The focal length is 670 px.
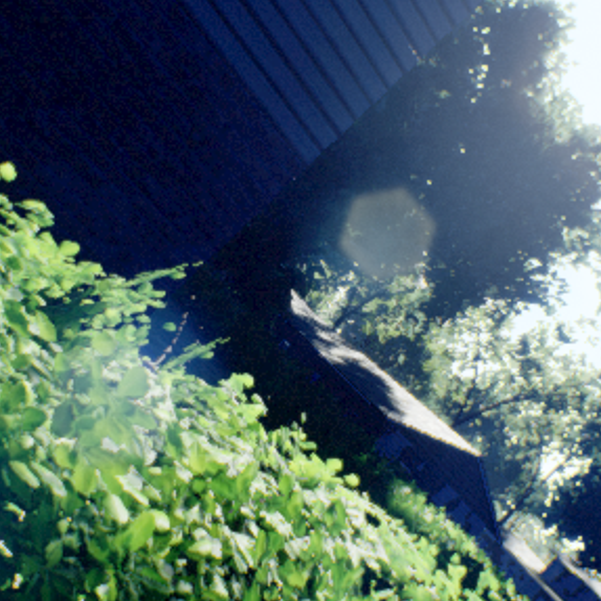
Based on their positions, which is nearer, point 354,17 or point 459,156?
point 354,17

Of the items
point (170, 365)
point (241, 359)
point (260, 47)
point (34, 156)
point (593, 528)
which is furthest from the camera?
point (593, 528)

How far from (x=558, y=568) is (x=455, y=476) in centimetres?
4976

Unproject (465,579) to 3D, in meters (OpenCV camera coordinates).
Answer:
(3.75, 6.38, 15.46)

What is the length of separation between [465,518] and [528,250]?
1510cm

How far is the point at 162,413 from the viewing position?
1.85 m

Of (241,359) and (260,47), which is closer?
(260,47)

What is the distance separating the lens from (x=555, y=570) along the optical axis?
76245mm

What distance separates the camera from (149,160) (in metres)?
4.49

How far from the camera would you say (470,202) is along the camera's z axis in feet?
127

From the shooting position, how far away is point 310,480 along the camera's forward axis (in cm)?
300

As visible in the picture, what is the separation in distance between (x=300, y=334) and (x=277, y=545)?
3969 cm

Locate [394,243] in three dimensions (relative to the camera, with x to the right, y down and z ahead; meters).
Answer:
(5.27, -3.18, 38.48)

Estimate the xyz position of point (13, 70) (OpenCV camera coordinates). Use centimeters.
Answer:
(-175, -140, 400)

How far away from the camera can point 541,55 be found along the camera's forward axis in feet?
116

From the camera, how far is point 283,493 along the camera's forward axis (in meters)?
1.66

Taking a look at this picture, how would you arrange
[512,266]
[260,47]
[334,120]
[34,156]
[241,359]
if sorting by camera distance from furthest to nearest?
[512,266] > [241,359] > [334,120] > [260,47] > [34,156]

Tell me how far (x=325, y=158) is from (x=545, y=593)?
59.8 meters

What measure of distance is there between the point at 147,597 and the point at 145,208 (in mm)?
3534

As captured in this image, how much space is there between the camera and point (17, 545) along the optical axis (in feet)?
4.02

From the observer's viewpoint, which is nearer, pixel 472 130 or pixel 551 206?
pixel 551 206

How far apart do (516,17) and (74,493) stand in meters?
39.0

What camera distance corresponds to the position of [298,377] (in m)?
25.2
